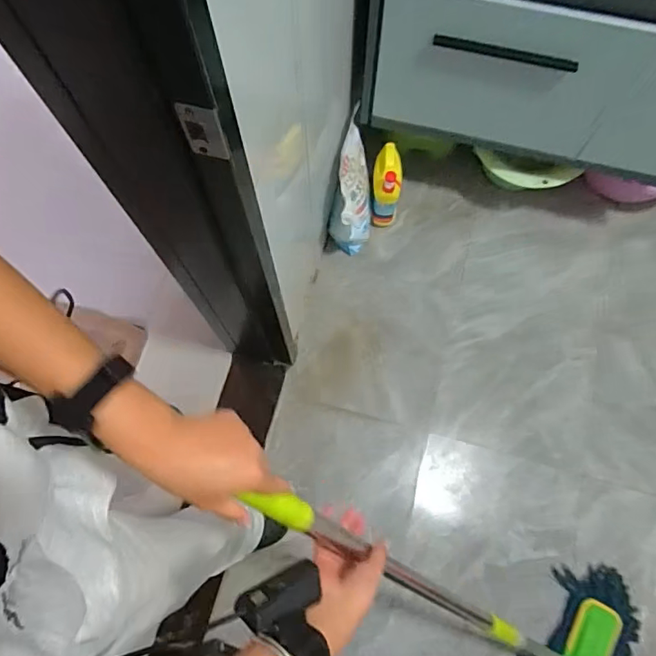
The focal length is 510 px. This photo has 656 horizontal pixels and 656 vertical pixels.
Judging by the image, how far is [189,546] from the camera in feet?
2.307

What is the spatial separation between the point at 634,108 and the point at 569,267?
504mm

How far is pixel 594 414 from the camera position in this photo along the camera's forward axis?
140.9 centimetres

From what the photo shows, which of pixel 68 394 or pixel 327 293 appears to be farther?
pixel 327 293

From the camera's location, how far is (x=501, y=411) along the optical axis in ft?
4.604

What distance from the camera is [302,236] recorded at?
132.2 centimetres

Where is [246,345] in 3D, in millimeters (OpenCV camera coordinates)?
(-227, 47, 1414)

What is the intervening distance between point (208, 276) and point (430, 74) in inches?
26.57

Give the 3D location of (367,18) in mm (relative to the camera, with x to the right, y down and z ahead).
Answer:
(77, -608, 995)

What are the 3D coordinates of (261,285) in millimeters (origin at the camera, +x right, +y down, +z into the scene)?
(-116, -74, 895)

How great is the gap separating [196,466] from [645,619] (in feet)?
4.550

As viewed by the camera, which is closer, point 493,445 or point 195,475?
point 195,475

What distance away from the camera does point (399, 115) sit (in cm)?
122.9

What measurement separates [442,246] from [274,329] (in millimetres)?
554

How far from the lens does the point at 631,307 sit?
1476 mm

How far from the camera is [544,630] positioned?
1216mm

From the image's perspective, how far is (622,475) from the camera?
1373 mm

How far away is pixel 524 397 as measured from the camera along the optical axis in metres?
1.412

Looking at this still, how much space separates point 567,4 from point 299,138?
549 mm

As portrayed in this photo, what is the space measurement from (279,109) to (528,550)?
3.967 feet

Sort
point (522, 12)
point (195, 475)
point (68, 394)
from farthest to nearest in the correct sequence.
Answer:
point (522, 12) → point (195, 475) → point (68, 394)

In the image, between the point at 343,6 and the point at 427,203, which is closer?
the point at 343,6

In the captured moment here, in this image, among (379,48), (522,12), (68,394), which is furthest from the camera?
(379,48)
